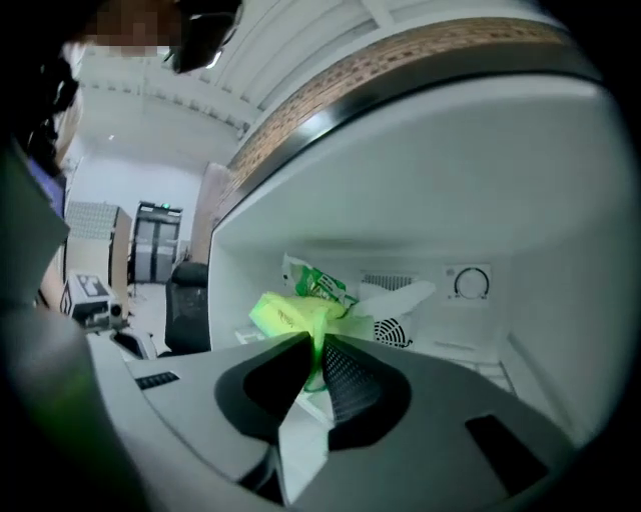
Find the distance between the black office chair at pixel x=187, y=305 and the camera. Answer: The black office chair at pixel x=187, y=305 appears at a camera distance of 0.896 m.
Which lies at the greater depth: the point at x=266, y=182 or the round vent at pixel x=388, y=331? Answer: In terms of distance to the camera, between the point at x=266, y=182 and the round vent at pixel x=388, y=331 the larger belongs to the round vent at pixel x=388, y=331.
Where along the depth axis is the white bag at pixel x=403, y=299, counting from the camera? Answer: The white bag at pixel x=403, y=299 is at a depth of 0.195 m.
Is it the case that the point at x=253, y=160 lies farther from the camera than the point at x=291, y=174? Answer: Yes.
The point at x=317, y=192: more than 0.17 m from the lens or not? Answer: No.
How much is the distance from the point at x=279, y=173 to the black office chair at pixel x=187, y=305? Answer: The distance separating the point at x=279, y=173 and the black office chair at pixel x=187, y=305 is roughly 1.322 m.
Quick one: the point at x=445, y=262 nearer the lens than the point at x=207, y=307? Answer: Yes.
